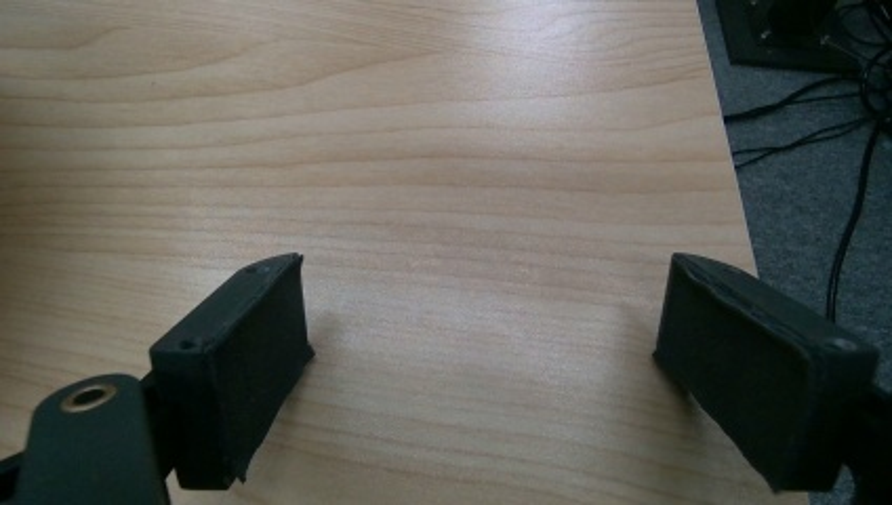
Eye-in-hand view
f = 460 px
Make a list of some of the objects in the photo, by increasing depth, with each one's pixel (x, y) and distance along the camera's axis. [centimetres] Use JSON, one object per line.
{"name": "black cable", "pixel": [855, 215], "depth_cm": 92.5}
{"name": "black cable", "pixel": [836, 131], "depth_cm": 103.3}
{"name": "black metal base", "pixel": [747, 38], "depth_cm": 116.9}

